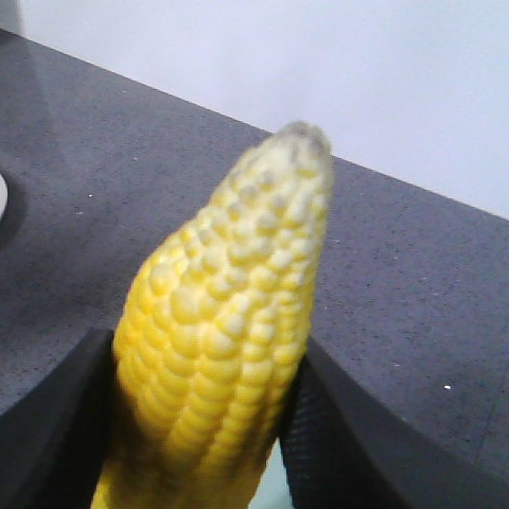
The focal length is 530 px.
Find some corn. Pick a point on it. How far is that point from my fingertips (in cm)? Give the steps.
Where the fingertips would meet: pixel (199, 366), depth: about 12.0 cm
Corn: pixel (213, 329), depth: about 9.3 cm
Forward = object depth - fingertip depth = 9.3 - 12.0 = -2.7 cm
Right of the fingertips: about 0.2 cm
Down from the fingertips: about -1.3 cm
Total distance = sqrt(forward^2 + right^2 + down^2) = sqrt((-2.7)^2 + 0.2^2 + (-1.3)^2) = 3.0 cm
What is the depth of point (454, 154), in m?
0.566
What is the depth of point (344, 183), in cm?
61.8
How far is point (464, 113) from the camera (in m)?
0.535
